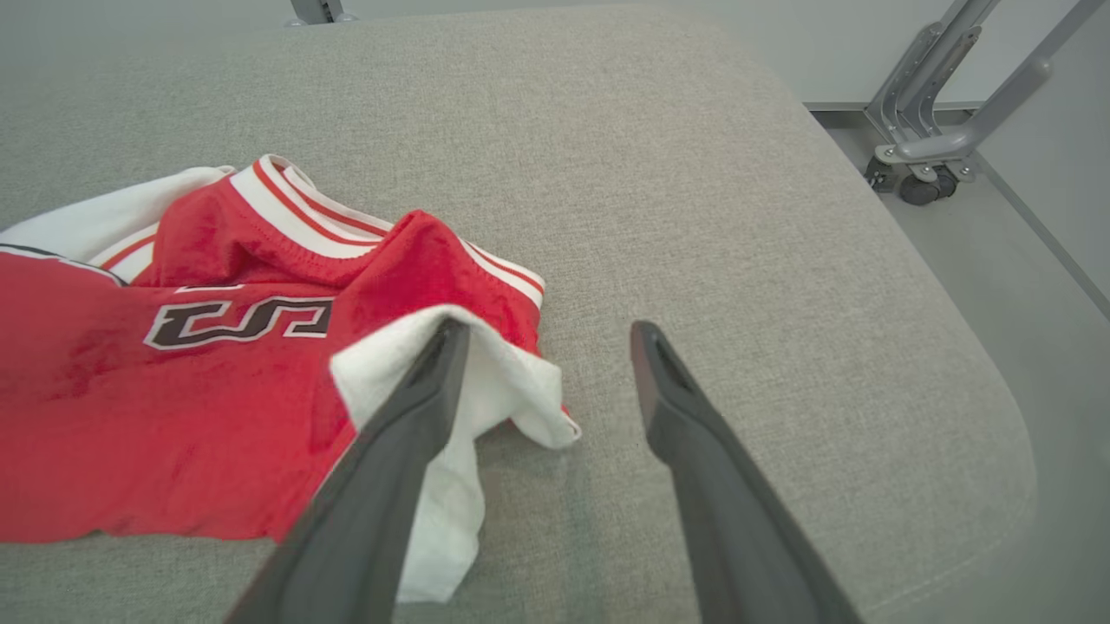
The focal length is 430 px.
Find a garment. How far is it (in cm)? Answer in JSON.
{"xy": [173, 389], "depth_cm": 16.8}
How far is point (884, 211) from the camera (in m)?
0.264
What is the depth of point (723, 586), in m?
0.059
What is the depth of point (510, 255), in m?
0.220
